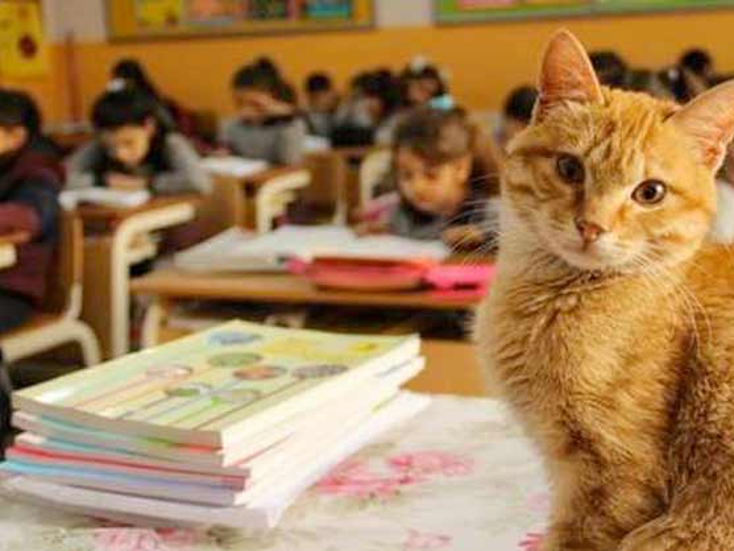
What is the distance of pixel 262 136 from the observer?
604cm

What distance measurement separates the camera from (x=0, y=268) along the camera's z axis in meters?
3.13

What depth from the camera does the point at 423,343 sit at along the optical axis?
6.94 feet

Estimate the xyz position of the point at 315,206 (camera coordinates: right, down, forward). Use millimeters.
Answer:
(-243, -327, 5308)

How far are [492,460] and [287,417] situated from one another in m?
0.25

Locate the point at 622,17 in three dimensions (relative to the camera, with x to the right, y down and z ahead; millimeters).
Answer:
(1615, -1627, 7073)

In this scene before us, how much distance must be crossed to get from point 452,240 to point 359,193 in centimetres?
260

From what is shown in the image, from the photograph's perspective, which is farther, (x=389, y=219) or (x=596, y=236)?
(x=389, y=219)

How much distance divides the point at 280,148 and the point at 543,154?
494 centimetres

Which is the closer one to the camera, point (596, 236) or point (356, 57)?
point (596, 236)

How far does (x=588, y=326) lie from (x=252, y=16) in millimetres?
7611

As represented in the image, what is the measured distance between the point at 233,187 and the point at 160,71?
179 inches

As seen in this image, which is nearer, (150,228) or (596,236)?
(596,236)

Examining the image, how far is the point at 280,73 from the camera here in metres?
7.79

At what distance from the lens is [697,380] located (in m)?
0.81

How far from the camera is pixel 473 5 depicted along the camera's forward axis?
7.43 metres

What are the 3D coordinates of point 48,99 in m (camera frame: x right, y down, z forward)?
(-2.43, -1.34, 8.60)

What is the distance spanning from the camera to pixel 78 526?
103cm

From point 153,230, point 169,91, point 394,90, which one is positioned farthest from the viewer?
point 169,91

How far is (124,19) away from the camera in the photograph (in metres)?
8.51

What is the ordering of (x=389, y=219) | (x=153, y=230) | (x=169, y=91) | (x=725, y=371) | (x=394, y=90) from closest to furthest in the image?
(x=725, y=371)
(x=389, y=219)
(x=153, y=230)
(x=394, y=90)
(x=169, y=91)

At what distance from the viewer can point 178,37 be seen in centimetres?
837

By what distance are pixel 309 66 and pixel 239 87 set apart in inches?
64.5
